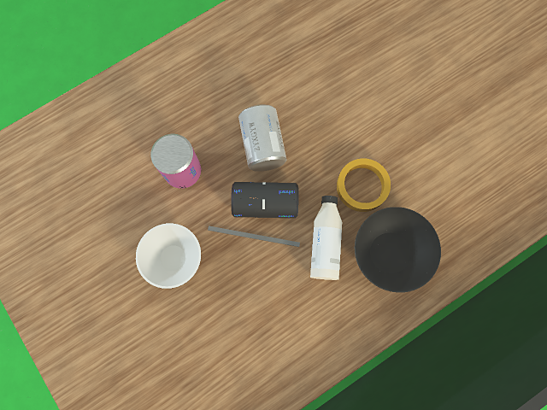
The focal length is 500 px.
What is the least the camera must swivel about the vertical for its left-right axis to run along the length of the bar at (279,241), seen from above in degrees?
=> about 10 deg
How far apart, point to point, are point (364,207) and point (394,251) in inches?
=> about 4 inches
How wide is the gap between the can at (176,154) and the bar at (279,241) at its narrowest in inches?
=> about 3 inches
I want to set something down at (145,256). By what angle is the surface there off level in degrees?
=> about 54 deg
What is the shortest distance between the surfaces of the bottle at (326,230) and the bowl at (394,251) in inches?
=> about 1 inch
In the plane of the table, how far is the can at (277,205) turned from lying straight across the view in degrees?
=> about 1 deg
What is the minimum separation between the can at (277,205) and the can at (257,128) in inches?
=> about 1 inch
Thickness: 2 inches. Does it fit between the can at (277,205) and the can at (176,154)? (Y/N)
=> Y
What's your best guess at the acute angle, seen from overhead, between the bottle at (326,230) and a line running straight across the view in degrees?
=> about 85 deg
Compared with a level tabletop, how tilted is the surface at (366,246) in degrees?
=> about 41 deg
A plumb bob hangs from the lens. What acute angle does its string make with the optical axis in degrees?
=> about 12 deg
